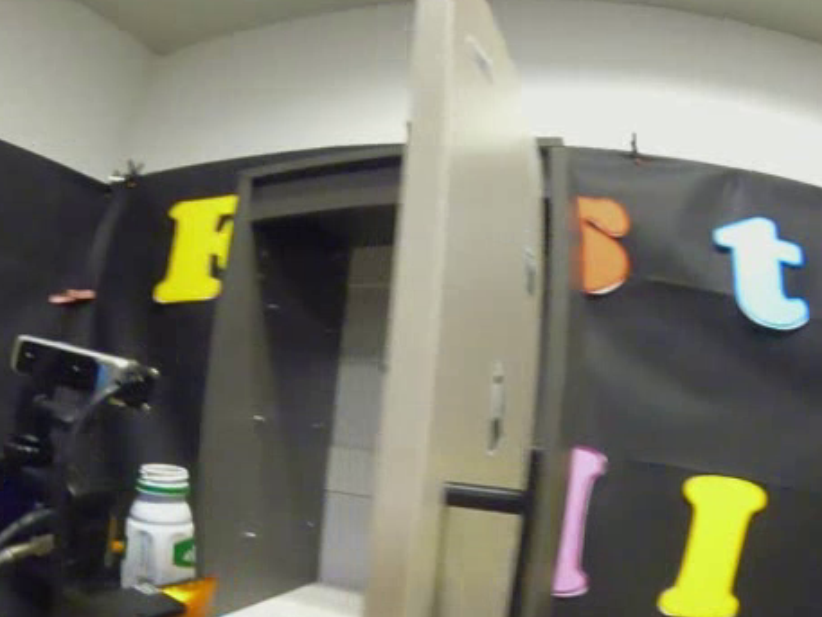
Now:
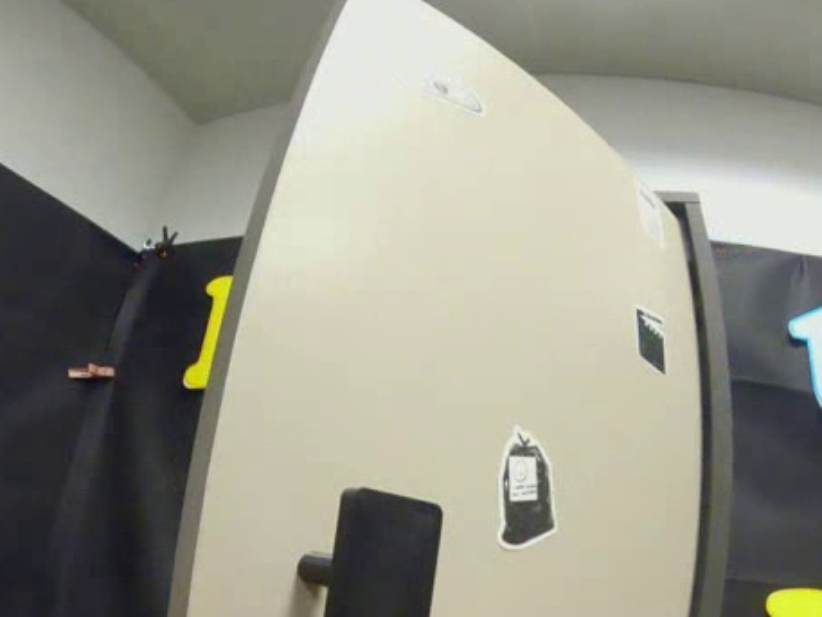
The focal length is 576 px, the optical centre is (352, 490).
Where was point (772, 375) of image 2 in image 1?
[693, 278]
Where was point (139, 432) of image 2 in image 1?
[120, 344]
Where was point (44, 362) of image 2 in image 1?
[27, 294]
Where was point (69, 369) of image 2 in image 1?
[50, 297]
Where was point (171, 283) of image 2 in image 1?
[137, 209]
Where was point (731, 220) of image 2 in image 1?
[668, 135]
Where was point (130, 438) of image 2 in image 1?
[113, 349]
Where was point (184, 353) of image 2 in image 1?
[152, 271]
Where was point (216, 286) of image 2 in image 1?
[185, 212]
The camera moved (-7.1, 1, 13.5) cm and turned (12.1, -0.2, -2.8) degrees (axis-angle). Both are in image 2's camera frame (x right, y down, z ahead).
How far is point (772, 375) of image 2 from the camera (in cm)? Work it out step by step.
Match in image 1: (693, 278)
Lens distortion: too large to triangulate
Depth ~ 76.0 cm
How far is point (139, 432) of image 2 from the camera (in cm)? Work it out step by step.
Match in image 1: (120, 344)
Lens distortion: too large to triangulate
Depth ~ 108.5 cm
